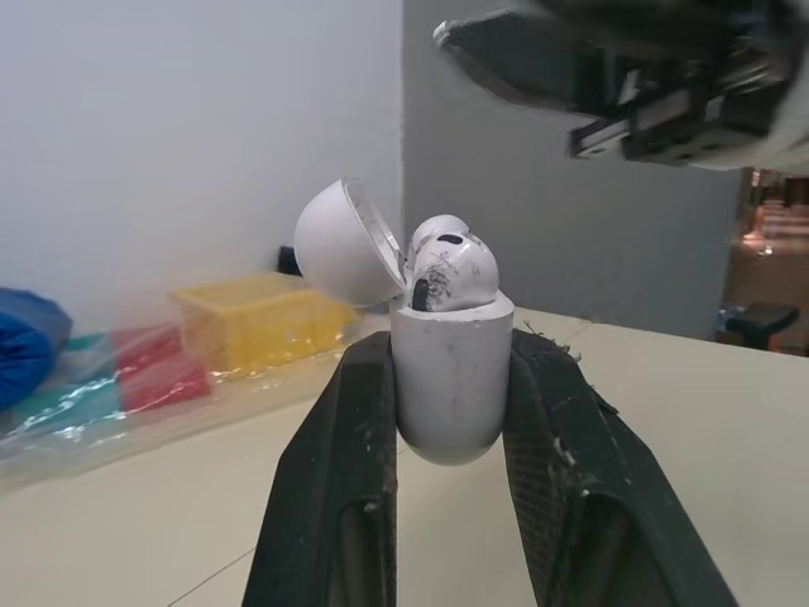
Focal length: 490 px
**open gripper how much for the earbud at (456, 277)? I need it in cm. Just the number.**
1.4

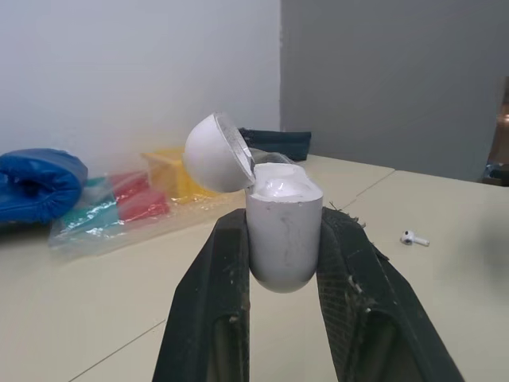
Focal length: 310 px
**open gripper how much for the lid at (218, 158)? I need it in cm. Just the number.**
1.8

